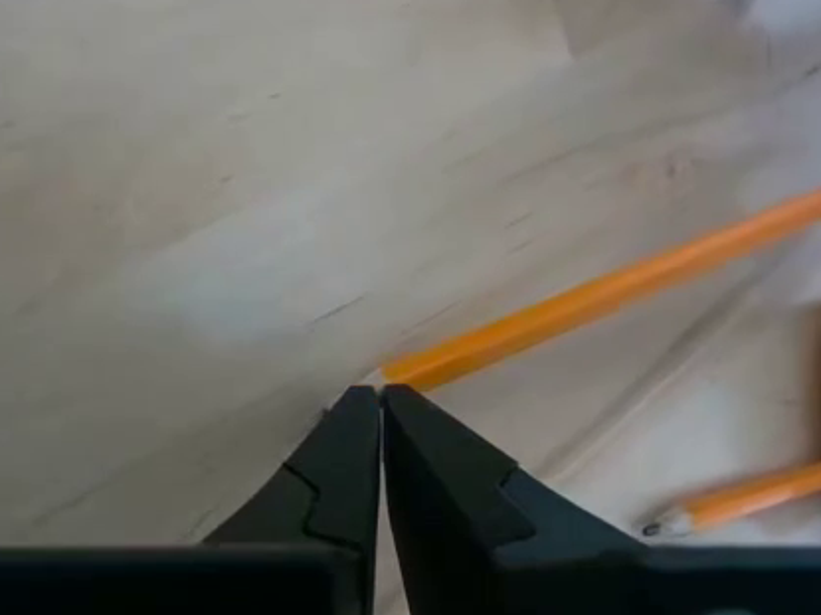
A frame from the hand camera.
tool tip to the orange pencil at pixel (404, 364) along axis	9mm.
